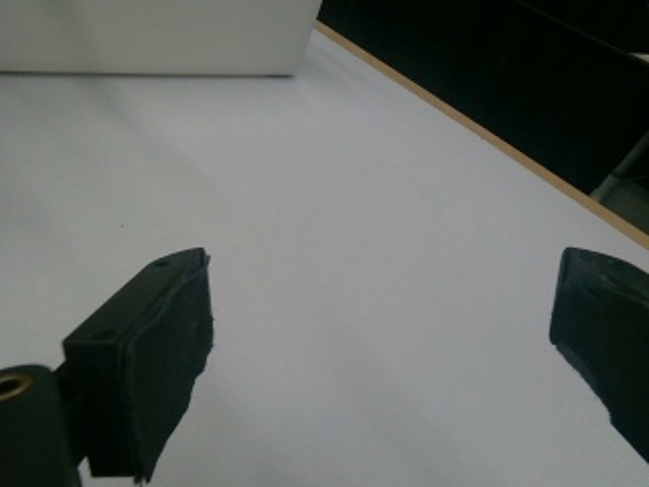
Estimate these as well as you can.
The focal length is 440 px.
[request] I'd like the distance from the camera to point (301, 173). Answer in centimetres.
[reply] Roughly 30.6 cm
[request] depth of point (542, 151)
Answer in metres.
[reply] Roughly 1.782 m
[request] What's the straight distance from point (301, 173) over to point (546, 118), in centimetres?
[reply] Roughly 176.3 cm
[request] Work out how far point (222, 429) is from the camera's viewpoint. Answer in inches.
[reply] Roughly 6.3 in
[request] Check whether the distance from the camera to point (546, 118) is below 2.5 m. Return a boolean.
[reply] True
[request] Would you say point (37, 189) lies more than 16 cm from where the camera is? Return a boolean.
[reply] True
